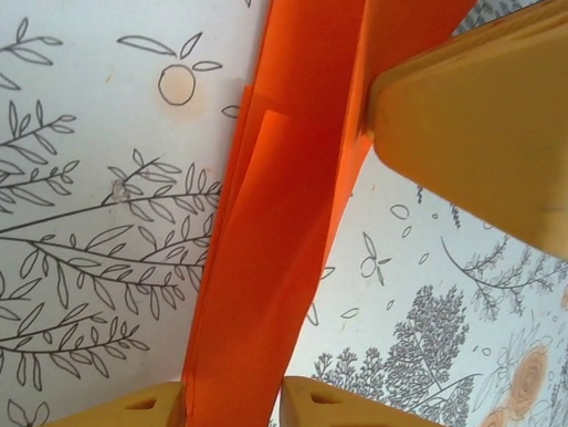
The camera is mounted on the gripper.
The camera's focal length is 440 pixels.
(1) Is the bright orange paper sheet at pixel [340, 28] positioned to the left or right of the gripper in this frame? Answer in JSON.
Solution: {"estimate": "right"}
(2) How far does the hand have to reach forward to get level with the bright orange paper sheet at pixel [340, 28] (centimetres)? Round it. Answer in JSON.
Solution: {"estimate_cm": 4}
